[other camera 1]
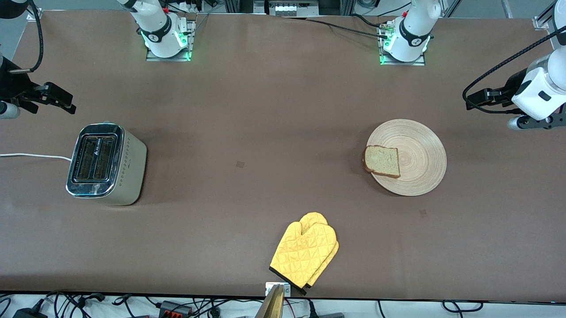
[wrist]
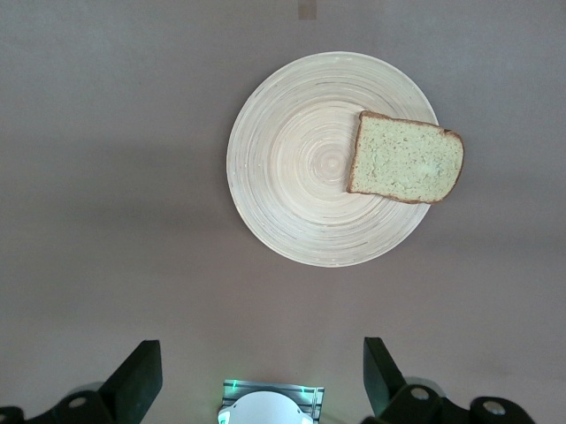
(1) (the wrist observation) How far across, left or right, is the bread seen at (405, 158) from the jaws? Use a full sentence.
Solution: Seen from the wrist camera, the bread seen at (405, 158) is offset from the fingertips by 7 inches right.
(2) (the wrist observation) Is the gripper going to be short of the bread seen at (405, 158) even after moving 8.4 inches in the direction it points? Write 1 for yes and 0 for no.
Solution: 1
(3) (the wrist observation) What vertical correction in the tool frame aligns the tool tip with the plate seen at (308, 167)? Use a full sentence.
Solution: According to the wrist camera, the plate seen at (308, 167) sits relative to the claw's center line at 4 inches up.
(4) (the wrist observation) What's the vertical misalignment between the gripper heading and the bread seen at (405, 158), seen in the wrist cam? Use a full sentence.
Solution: To bring the jaws onto the bread seen at (405, 158) vertically in the wrist view, the gripper should travel 4 inches up.
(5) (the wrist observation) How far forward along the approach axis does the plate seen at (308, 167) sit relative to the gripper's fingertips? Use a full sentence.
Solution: The fingertips would draw level with the plate seen at (308, 167) after a forward move of 14 inches.
